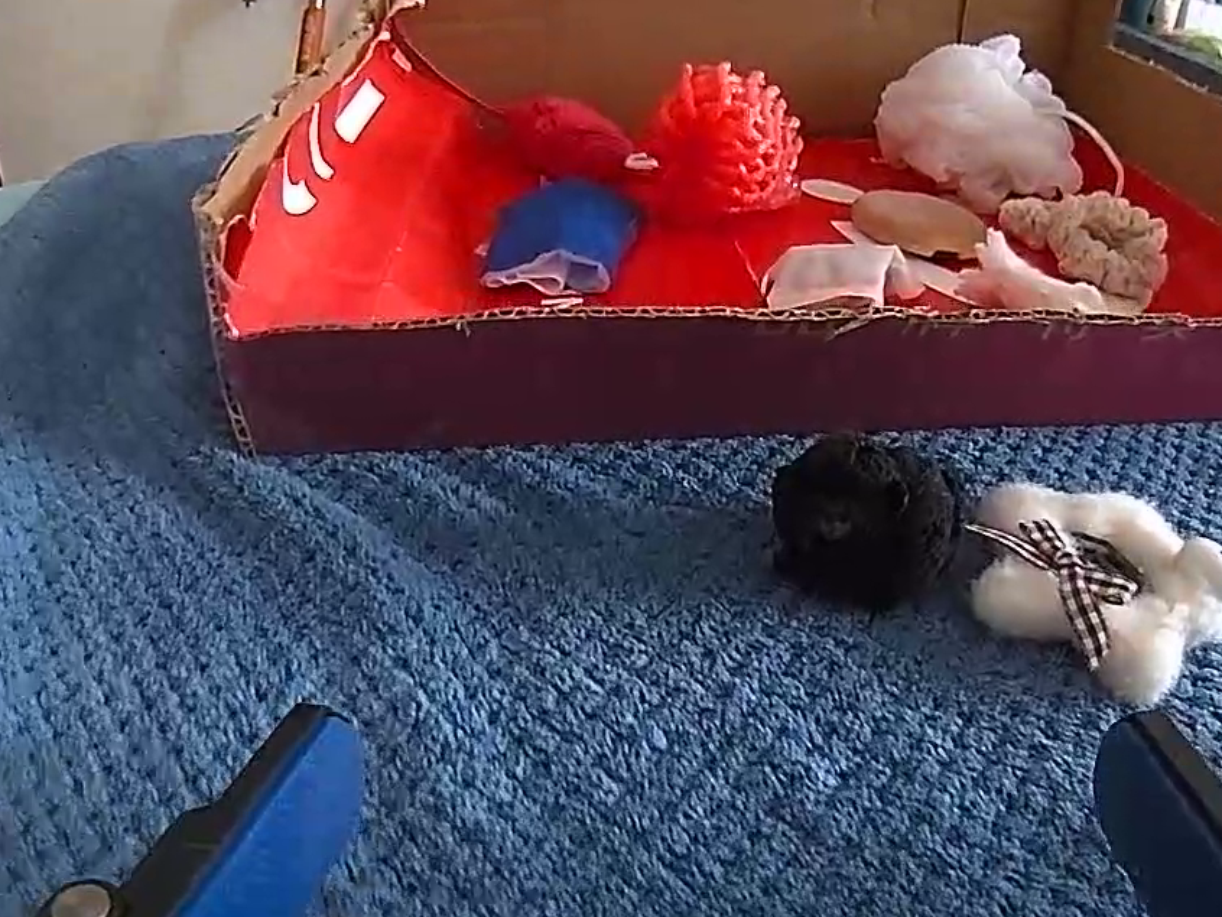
- To tow the white fluffy scrunchie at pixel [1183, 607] toward the nearer side edge of the picture, do you pull it left?
- no
- Scanning the image like a line of English text, which would you come to first, the black pompom or the white fluffy scrunchie?
- the black pompom
- Should a rope on the black pompom be pulled rightwards to centre it in the frame?
- no
